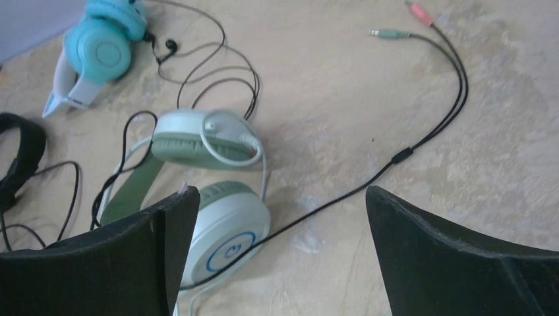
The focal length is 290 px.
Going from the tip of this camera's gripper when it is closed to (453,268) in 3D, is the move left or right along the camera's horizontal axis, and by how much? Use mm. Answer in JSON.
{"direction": "right", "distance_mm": 45}

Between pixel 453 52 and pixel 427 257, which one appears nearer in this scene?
pixel 427 257

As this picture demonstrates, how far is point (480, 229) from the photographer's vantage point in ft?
0.814

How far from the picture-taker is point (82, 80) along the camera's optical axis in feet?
1.320

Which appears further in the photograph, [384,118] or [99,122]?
[99,122]

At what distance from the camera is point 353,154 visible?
0.988 ft

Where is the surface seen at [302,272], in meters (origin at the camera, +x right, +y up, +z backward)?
(0.018, -0.110, -0.286)

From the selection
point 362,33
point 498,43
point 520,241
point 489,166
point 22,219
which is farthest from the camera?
point 22,219

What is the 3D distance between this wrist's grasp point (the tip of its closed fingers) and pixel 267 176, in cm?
17.7

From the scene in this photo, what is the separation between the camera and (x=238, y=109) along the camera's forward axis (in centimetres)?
36.3

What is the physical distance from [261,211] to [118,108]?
0.320 m

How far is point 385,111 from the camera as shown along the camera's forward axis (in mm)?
302

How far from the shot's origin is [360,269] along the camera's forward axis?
0.887ft

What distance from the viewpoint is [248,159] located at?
0.865 ft

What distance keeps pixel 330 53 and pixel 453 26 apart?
132 millimetres

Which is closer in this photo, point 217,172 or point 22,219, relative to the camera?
point 217,172

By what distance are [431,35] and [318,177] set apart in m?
0.197

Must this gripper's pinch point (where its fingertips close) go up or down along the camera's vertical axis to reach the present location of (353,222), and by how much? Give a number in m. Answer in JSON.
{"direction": "down", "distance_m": 0.044}

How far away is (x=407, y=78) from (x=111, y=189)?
37.6cm

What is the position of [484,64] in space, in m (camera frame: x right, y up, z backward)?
(0.199, 0.098, -0.283)

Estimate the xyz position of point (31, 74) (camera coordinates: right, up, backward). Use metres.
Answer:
(-0.481, 0.167, -0.537)

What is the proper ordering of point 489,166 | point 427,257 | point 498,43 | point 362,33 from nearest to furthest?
point 427,257 < point 489,166 < point 498,43 < point 362,33

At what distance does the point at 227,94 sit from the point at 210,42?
95mm

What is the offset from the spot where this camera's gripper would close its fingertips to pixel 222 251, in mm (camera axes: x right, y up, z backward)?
(-52, -60, -95)

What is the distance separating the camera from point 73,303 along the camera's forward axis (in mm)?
63

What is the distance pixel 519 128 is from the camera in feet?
0.849
